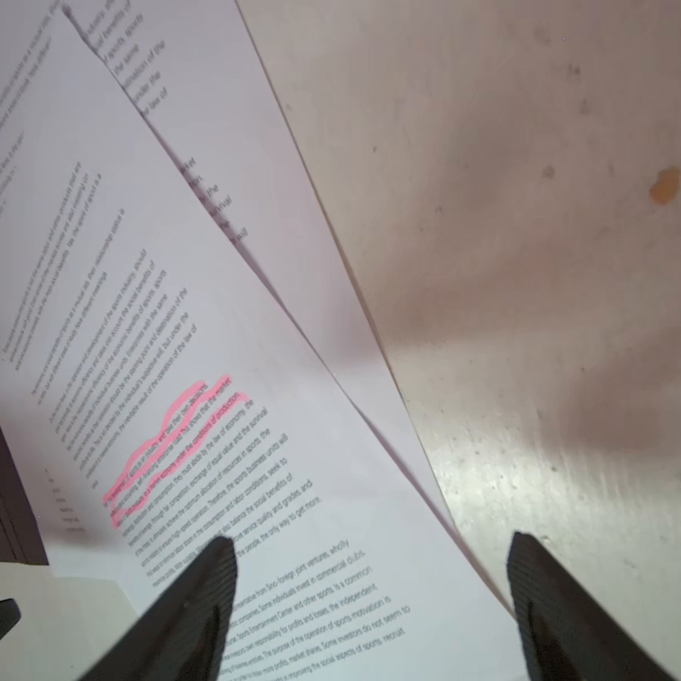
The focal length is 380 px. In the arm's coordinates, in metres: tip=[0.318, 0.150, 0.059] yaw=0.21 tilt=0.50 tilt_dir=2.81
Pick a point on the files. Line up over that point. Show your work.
Files: pixel (138, 295)
Going straight down, the gripper lands at: (420, 462)
Offset right in the image ≈ -0.135 m
Offset up in the image ≈ 0.050 m
Image right, in the arm's axes = (cos(yaw), sin(yaw)) = (cos(0.21), sin(0.21)) = (0.978, 0.208)
Image up, in the arm's axes = (-sin(yaw), cos(yaw)) = (-0.208, 0.978)
Move = offset right · image right + offset up · image up = -0.135 · (0.978, 0.208) + 0.050 · (-0.208, 0.978) = (-0.142, 0.021) m
Target = tip + move = (0.318, 0.150) + (-0.142, 0.021) = (0.176, 0.171) m
Length of the move = √((-0.142)² + 0.021²) = 0.144 m
Lined up before moving (within 0.02 m)? 0.144 ≥ 0.02, so no
